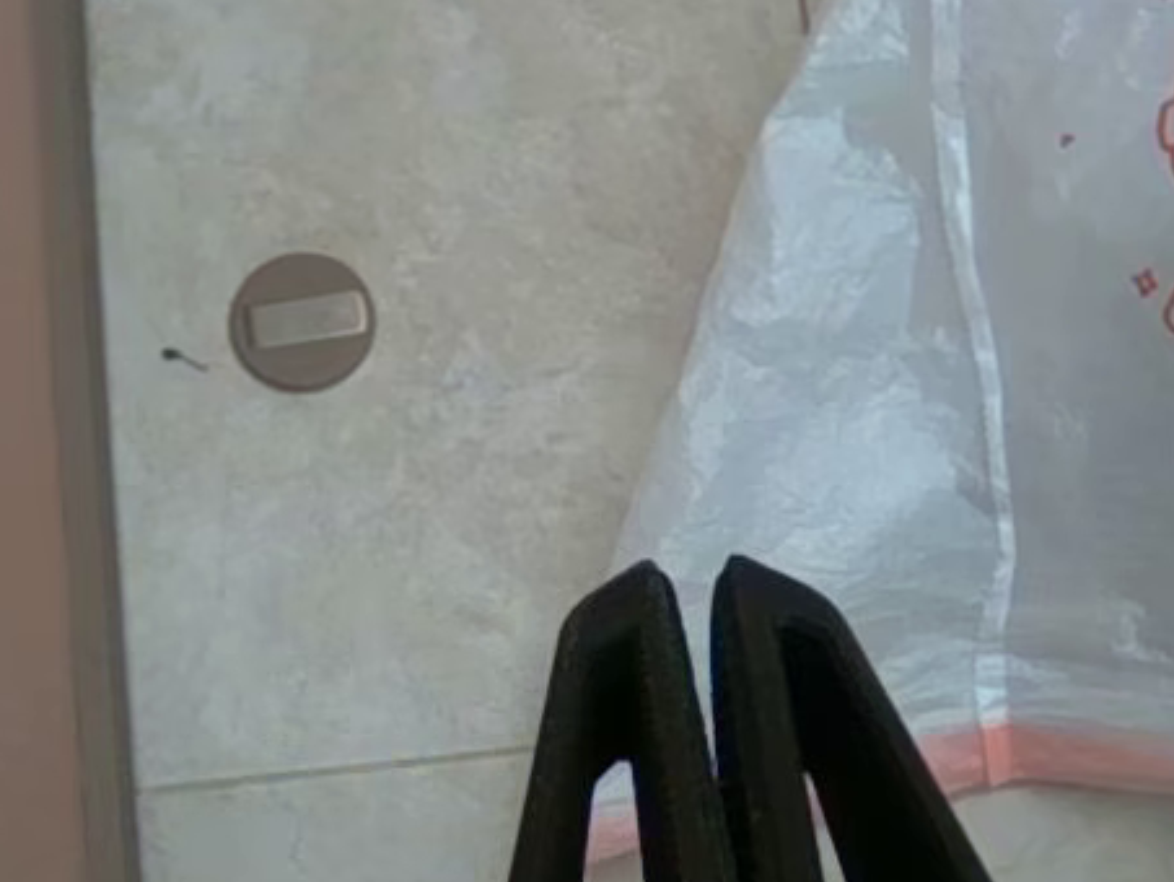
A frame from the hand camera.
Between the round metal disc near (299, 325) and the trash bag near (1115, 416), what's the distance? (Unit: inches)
That's roughly 12.8 in.
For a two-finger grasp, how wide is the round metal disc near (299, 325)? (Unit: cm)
It's about 5.9 cm across.
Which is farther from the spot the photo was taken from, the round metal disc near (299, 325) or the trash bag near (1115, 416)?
Looks like the round metal disc.
